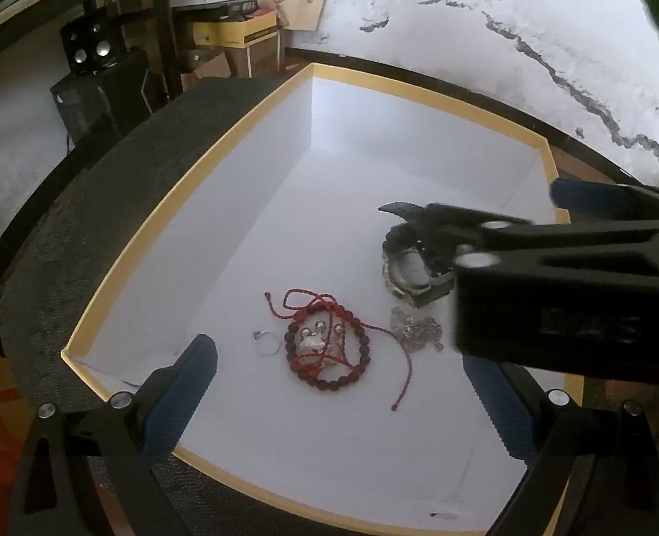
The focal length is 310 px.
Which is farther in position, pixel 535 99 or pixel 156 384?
pixel 535 99

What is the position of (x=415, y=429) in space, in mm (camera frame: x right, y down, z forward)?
(62, 119, 194)

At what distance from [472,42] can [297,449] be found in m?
1.618

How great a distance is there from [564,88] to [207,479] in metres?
1.832

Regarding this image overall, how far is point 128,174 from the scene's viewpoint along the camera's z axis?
1.008ft

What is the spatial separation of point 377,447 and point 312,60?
1.763 metres

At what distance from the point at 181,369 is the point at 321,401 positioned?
0.139 meters

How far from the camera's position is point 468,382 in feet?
0.699

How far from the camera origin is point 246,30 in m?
0.870

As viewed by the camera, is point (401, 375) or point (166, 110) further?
point (166, 110)

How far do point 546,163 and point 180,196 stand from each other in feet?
0.954

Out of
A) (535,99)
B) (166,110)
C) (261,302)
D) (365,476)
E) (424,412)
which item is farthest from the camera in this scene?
(535,99)

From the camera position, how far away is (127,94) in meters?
0.687

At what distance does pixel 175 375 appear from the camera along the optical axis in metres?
0.082

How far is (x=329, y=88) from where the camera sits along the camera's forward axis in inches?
10.53

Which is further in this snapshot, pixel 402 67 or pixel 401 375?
pixel 402 67

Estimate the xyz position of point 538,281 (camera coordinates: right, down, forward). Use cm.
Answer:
(3.7, 0.3, 4.5)

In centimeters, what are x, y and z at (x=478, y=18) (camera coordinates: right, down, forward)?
(68.3, -113.7, 92.0)

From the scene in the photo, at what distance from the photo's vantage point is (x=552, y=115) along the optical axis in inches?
44.64

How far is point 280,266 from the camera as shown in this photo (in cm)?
25.6

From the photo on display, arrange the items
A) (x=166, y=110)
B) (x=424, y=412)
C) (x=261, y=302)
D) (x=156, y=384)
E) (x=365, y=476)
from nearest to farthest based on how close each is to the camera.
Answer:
(x=156, y=384), (x=365, y=476), (x=424, y=412), (x=261, y=302), (x=166, y=110)

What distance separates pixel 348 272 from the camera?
0.257 meters

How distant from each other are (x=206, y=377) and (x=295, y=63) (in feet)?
5.164
